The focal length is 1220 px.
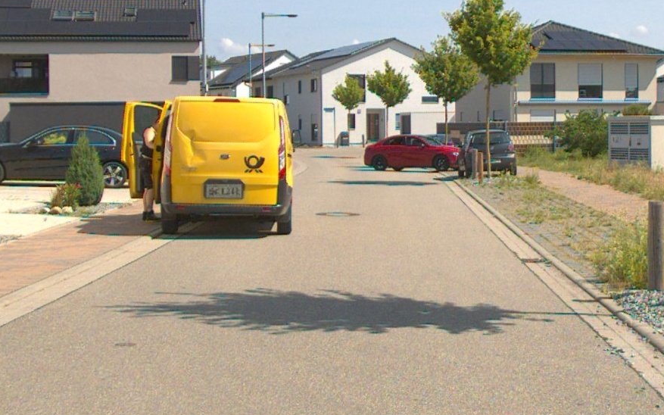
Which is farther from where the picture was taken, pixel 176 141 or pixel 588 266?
pixel 176 141

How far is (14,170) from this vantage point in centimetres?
2993

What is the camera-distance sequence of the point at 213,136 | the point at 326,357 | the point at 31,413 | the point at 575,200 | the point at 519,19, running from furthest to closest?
the point at 519,19 > the point at 575,200 > the point at 213,136 > the point at 326,357 > the point at 31,413

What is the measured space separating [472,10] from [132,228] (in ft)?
60.0

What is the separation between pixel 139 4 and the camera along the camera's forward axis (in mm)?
75334

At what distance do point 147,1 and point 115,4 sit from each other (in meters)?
1.94

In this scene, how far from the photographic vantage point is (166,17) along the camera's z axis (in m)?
73.6

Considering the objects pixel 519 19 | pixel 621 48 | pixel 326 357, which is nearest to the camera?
pixel 326 357

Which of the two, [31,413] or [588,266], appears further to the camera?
[588,266]

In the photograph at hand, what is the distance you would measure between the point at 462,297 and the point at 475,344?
2.47 meters

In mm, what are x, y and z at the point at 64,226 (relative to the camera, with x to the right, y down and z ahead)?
(-4216, 283, 19755)

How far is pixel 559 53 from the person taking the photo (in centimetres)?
7395

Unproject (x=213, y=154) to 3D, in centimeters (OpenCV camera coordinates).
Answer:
(-171, -75, 1794)

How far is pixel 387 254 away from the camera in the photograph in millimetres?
16129

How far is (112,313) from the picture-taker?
10.8 meters

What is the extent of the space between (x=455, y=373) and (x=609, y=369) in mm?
1064

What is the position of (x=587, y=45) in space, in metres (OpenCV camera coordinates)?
(15.89, -9.63, 74.93)

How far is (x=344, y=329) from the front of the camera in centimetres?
997

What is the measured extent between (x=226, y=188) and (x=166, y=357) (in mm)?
9330

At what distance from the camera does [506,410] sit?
701 centimetres

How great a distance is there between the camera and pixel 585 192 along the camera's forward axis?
93.0ft

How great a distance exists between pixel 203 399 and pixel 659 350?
3.53 metres
